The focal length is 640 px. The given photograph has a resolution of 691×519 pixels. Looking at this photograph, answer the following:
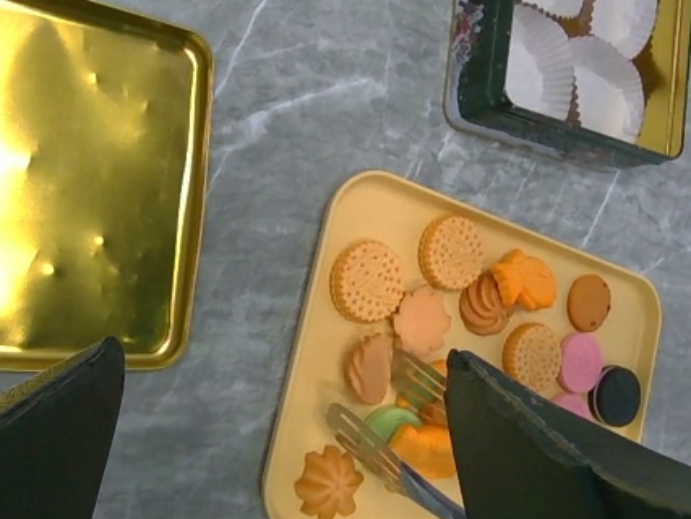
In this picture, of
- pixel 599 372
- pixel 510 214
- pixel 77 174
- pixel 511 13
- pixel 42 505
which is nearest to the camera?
pixel 42 505

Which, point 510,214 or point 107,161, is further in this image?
point 510,214

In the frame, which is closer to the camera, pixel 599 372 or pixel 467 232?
pixel 467 232

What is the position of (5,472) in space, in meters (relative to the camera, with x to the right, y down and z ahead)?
(-0.050, 0.031, 0.088)

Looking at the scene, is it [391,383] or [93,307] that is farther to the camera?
[391,383]

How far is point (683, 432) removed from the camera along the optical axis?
548 mm

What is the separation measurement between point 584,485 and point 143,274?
277 millimetres

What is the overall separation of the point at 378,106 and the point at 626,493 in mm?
350

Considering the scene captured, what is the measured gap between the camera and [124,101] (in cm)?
31.7

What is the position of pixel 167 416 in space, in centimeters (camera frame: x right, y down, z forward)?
(-9.4, 8.3, 32.7)

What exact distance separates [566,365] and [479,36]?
0.24m

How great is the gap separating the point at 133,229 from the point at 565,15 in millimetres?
323

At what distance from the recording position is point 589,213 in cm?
49.2

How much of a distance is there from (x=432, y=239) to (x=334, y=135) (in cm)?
8.8

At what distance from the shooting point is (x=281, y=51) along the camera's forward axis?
0.36 metres

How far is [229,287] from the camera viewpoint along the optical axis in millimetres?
345

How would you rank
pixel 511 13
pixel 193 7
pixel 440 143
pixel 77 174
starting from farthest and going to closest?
pixel 440 143 > pixel 511 13 > pixel 193 7 > pixel 77 174

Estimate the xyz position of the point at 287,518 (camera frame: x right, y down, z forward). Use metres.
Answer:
(-0.033, 0.148, 0.355)

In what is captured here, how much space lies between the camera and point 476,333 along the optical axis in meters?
0.42

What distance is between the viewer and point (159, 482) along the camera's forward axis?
12.75 inches

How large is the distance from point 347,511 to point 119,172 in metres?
0.23

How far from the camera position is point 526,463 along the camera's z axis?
96mm

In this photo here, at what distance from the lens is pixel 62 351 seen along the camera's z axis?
299 millimetres
